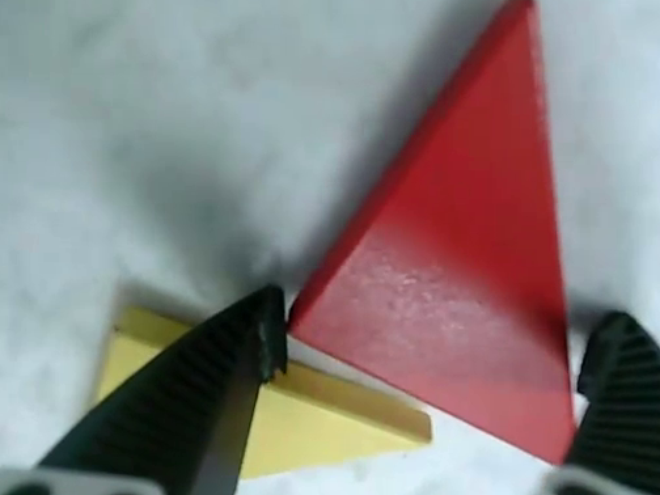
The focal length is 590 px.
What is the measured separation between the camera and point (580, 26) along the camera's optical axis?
81mm

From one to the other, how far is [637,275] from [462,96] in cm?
4.8

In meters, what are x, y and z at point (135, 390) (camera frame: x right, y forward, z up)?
(-0.031, 0.094, -0.023)

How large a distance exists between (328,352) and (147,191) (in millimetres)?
44

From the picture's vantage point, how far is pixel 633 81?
0.278 ft

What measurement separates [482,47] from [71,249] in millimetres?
77

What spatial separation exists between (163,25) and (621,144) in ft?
0.23

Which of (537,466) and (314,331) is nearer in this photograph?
(314,331)

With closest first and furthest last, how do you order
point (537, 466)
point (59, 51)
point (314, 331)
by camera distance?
point (59, 51), point (314, 331), point (537, 466)

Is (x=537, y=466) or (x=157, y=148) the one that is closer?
(x=157, y=148)

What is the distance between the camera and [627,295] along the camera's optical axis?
4.16 inches

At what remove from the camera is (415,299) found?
0.10 meters

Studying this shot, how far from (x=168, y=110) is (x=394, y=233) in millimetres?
40

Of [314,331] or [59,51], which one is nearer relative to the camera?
[59,51]

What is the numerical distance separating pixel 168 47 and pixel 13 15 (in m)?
0.02

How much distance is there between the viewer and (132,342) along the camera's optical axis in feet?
0.36

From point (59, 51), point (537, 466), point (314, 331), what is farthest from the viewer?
point (537, 466)

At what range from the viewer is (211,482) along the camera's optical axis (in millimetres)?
89

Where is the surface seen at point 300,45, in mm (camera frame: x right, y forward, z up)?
(-4, 84, 29)

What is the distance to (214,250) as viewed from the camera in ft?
0.34

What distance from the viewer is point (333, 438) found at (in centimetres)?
12.3

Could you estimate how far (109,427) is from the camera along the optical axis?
89 millimetres

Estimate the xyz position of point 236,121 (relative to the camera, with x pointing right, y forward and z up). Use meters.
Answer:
(-0.015, 0.091, 0.020)
